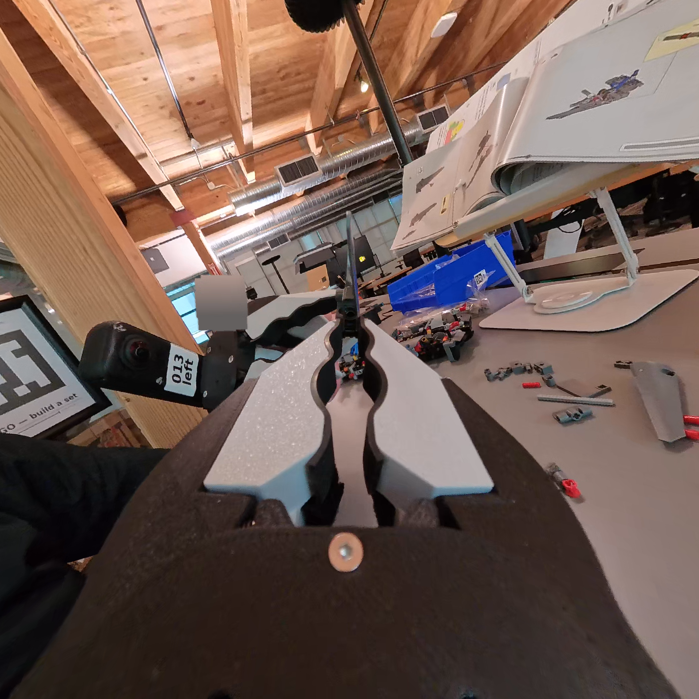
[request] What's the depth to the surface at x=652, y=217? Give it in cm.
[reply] 313.5 centimetres
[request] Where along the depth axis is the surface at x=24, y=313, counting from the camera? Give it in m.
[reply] 0.669 metres
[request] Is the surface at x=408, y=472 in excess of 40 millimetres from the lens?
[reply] yes
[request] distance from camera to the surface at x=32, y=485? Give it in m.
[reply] 0.283 metres
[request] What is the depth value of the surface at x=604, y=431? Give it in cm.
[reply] 21.5 centimetres
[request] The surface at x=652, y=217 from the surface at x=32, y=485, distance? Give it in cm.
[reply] 480.4 centimetres
